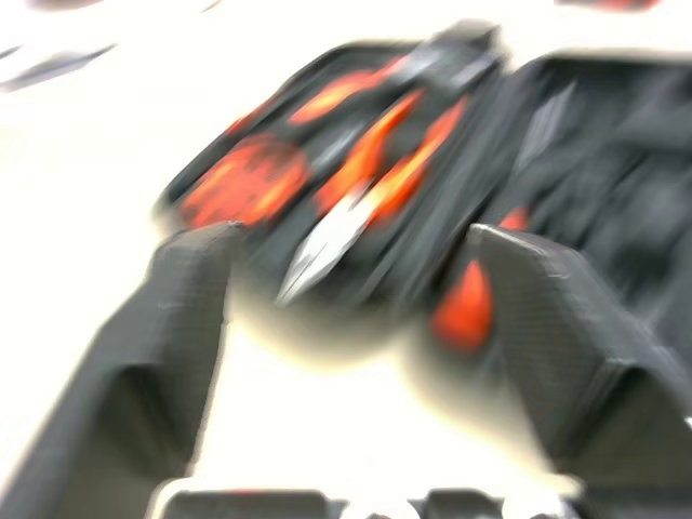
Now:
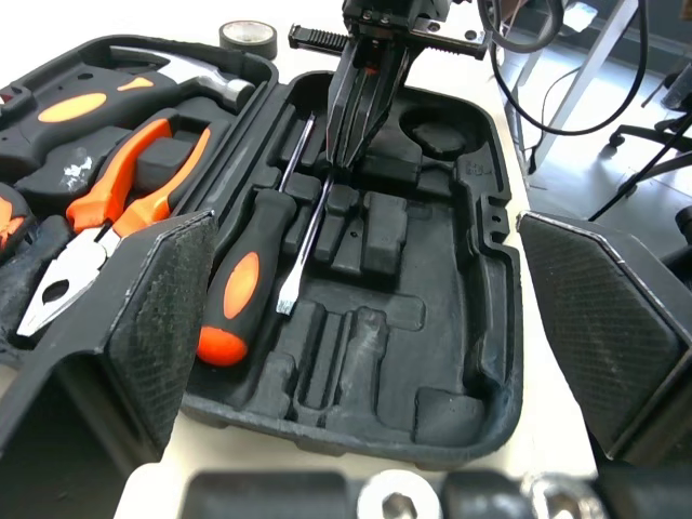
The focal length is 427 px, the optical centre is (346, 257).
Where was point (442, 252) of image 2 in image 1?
out of view
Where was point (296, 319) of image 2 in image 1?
hidden
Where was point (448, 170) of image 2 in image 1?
out of view
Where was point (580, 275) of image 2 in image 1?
on the gripper
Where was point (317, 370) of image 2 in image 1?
hidden
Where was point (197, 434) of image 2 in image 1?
[441, 395]
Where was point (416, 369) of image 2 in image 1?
out of view
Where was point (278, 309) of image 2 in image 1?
hidden
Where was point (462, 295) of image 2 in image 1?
out of view
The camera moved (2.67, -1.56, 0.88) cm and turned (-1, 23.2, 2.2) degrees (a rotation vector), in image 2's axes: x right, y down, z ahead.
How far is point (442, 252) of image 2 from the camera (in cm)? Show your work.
Same point in image 1: out of view, so can't triangulate
Depth ~ 22.5 cm
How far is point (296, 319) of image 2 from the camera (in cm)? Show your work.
Same point in image 1: hidden, so can't triangulate
Depth ~ 17.8 cm
